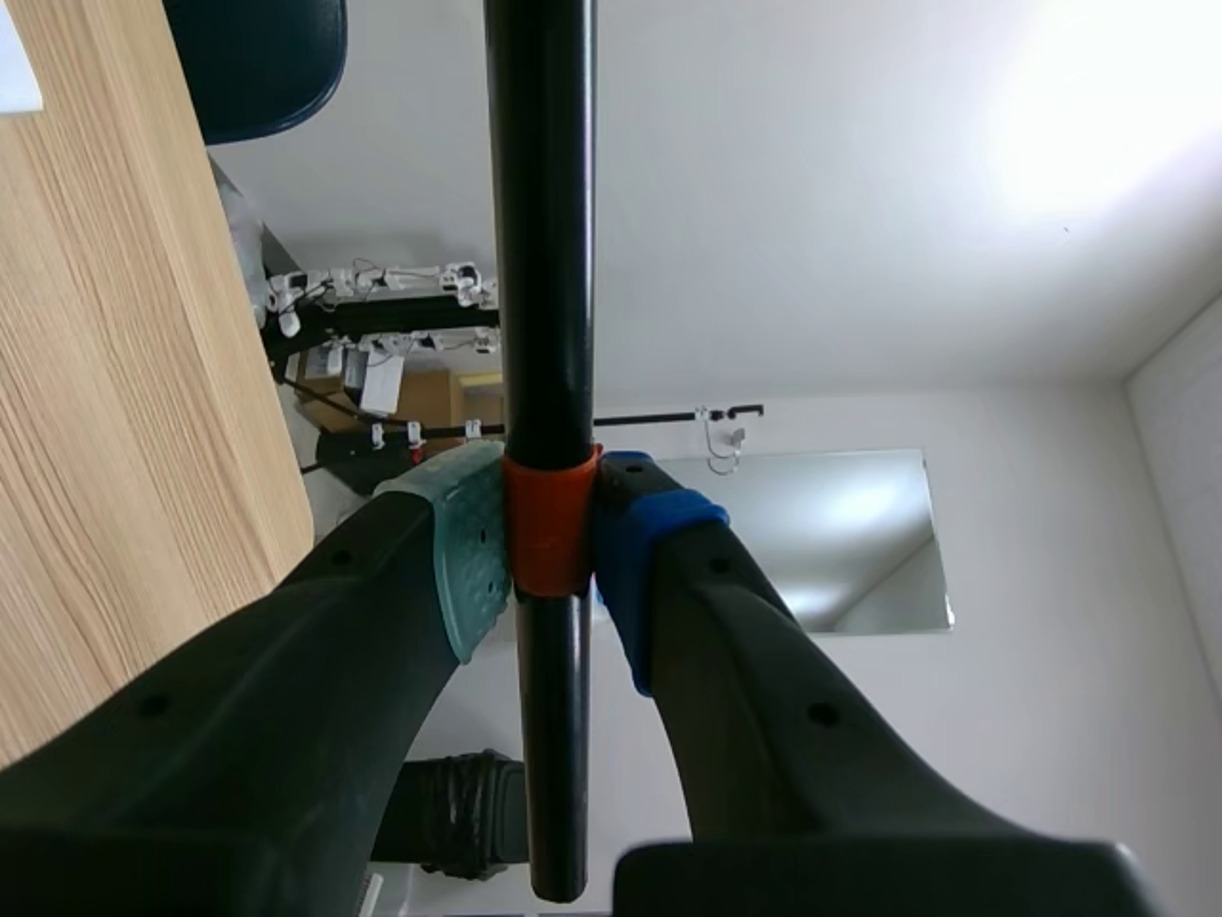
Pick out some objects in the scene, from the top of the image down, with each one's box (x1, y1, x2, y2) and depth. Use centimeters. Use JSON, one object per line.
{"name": "dark blue chair", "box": [164, 0, 348, 145], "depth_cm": 49.9}
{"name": "black metal rail", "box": [260, 296, 500, 365], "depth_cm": 176.0}
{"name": "cardboard box", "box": [294, 352, 504, 455], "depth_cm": 198.0}
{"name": "white paper", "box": [359, 353, 405, 415], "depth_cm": 188.7}
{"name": "rectangular mirror", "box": [659, 449, 953, 634], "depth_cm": 239.7}

